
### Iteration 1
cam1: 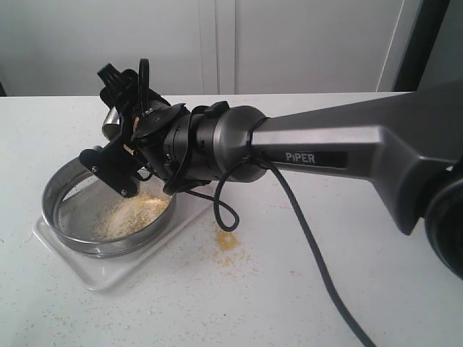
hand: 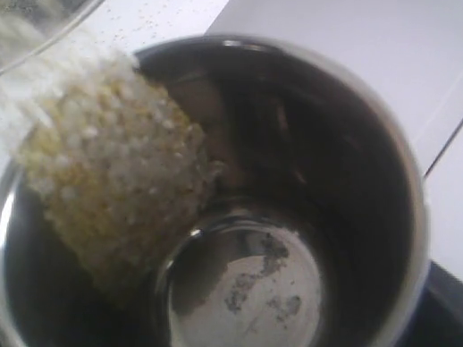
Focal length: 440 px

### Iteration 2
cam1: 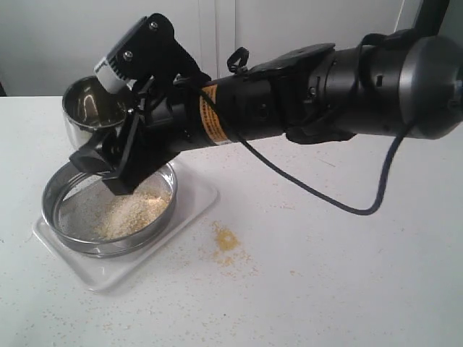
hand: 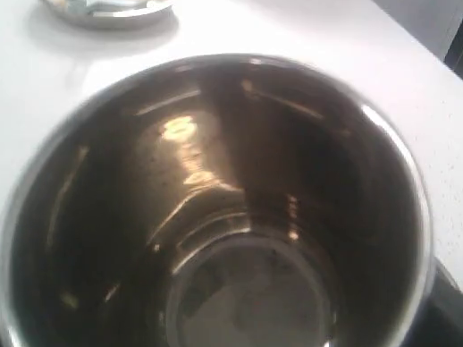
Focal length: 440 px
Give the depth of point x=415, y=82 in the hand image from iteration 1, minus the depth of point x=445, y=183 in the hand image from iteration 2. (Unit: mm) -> 424 mm
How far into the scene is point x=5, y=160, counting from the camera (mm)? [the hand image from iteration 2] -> 462 mm
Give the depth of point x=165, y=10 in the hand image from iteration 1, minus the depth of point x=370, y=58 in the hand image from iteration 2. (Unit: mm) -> -299 mm
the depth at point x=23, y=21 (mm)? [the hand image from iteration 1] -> 186 mm
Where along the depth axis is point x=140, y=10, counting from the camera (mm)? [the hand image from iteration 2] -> 651 mm
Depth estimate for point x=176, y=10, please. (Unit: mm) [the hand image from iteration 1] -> 387 mm
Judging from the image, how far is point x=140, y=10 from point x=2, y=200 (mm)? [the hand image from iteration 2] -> 359 mm
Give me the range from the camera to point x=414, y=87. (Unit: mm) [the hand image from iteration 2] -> 623 mm
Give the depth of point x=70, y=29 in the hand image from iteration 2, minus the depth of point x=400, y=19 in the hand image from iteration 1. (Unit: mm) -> -265 mm
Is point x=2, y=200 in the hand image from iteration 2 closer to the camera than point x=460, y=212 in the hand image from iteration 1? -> yes
